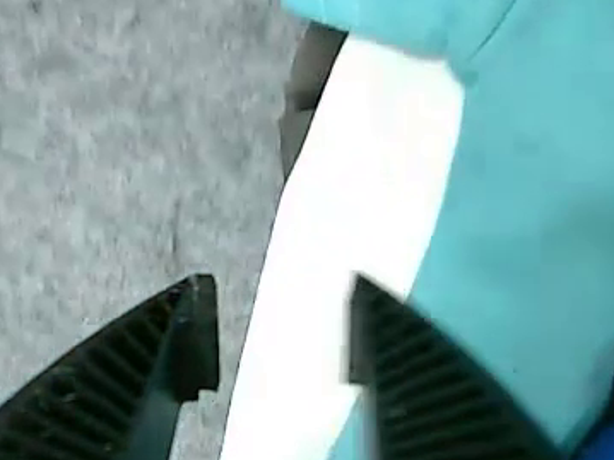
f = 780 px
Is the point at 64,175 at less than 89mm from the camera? No
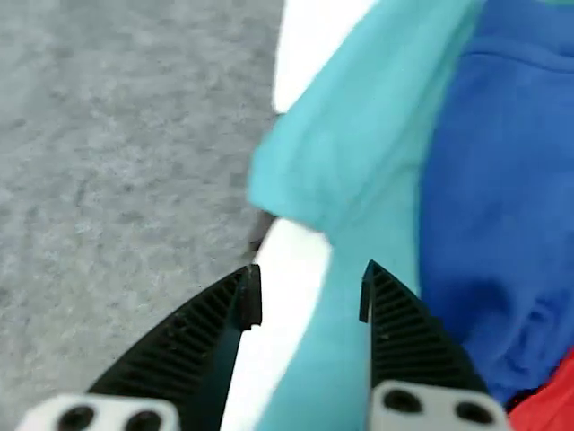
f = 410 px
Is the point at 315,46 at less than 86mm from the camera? No
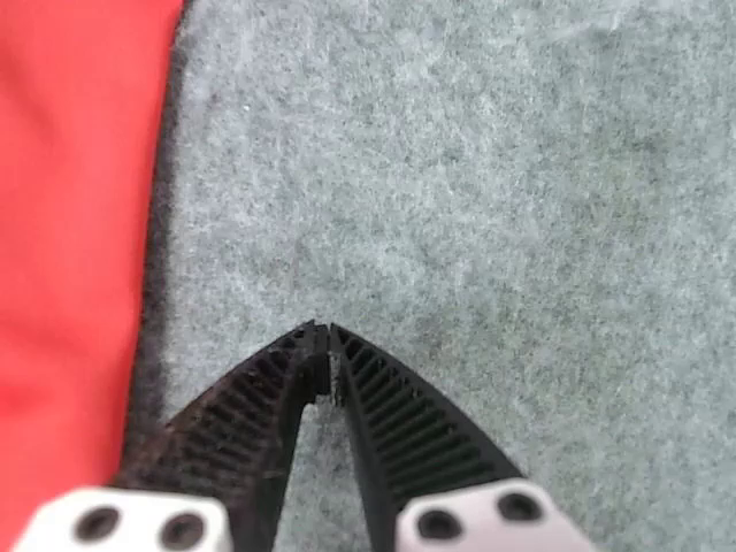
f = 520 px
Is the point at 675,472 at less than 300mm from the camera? Yes
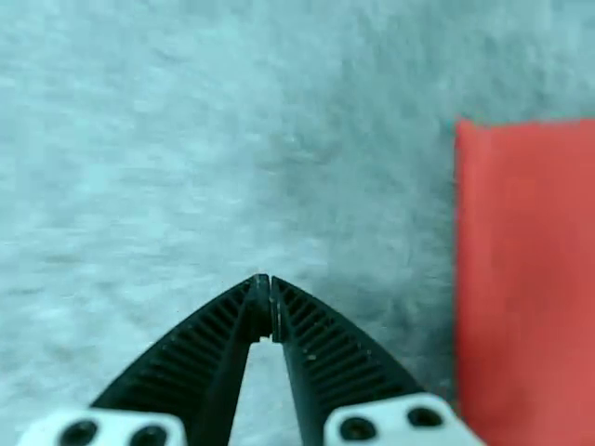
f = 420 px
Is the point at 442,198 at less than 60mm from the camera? No
